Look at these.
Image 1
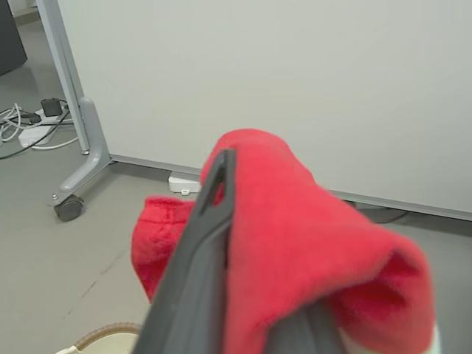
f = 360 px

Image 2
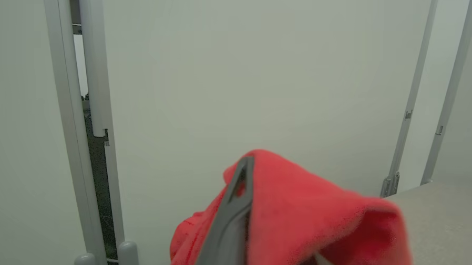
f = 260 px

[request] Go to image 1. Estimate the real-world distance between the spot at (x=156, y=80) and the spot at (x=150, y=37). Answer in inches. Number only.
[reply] 3.7
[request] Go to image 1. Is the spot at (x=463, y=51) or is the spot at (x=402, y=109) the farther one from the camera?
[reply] spot at (x=402, y=109)
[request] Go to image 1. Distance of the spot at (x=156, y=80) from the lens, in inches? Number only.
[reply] 30.3
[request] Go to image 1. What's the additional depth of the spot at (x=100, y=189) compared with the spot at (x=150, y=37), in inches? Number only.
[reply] 10.1
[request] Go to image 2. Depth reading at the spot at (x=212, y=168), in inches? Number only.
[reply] 23.5
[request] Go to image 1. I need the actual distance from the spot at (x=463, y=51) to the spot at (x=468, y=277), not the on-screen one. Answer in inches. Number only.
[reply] 16.1
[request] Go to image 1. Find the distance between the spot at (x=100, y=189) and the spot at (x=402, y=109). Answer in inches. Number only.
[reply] 29.8
